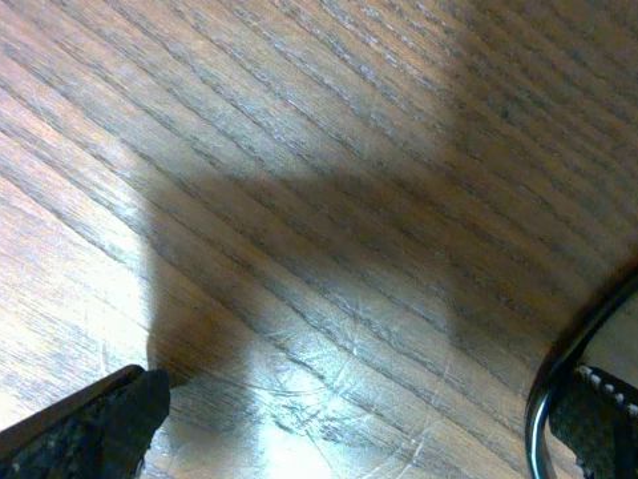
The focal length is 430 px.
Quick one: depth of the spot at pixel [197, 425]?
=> It's roughly 10.5 cm from the lens.
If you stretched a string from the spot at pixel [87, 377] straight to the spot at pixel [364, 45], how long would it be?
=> Approximately 9.5 cm.
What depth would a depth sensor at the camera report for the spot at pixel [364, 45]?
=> 7.6 cm from the camera.
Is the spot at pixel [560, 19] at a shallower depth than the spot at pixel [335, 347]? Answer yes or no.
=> yes
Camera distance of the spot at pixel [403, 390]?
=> Approximately 9.5 cm.
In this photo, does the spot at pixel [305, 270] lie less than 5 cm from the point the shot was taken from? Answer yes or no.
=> no
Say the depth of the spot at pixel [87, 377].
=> Its depth is about 10.5 cm.
